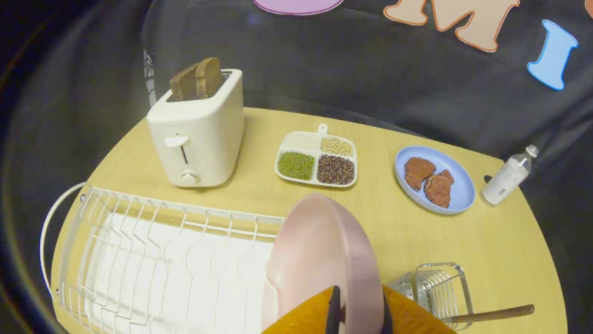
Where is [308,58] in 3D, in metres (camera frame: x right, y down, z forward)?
(0.012, -0.363, 0.629)

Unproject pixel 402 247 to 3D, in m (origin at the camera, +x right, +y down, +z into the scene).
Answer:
(0.173, 0.154, 0.344)

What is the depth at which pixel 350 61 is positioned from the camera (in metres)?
0.609

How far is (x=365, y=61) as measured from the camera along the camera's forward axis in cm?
59.7

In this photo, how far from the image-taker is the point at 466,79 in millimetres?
525

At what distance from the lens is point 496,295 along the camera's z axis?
251 millimetres

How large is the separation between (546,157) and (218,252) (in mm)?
1079

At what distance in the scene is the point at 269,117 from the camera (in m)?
0.630

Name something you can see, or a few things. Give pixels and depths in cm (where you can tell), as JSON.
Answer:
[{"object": "pink plate", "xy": [322, 269]}, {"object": "white dish rack", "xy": [145, 269]}, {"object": "wire basket", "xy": [438, 290]}, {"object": "wooden-handled spoon", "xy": [489, 314]}, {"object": "blue dish", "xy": [464, 192], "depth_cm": 42.9}, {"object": "toaster", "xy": [197, 134], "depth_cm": 33.9}]

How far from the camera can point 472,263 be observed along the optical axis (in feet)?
1.025

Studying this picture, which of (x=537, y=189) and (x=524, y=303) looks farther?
(x=537, y=189)

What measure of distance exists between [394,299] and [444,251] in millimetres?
327

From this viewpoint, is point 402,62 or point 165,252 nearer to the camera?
point 165,252

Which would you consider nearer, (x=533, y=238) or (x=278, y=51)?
(x=533, y=238)

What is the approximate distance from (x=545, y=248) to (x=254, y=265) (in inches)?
27.43

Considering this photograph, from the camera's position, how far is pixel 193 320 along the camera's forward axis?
0.219 meters

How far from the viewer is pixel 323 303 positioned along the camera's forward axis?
107 millimetres

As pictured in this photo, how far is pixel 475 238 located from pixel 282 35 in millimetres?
763
